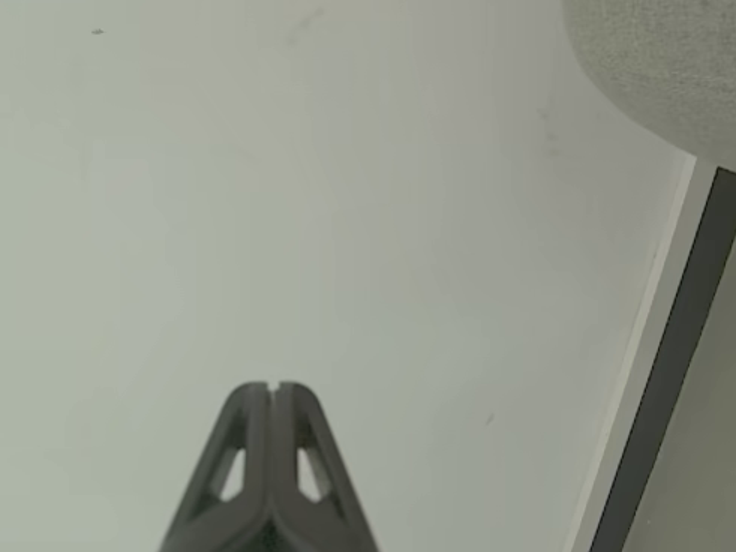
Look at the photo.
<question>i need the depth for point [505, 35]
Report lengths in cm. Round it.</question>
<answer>approximately 64 centimetres</answer>
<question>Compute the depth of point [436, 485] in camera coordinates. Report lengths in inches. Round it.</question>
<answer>approximately 30 inches</answer>
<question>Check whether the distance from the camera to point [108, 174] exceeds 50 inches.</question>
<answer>nope</answer>
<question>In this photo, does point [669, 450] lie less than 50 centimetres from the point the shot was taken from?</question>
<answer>nope</answer>
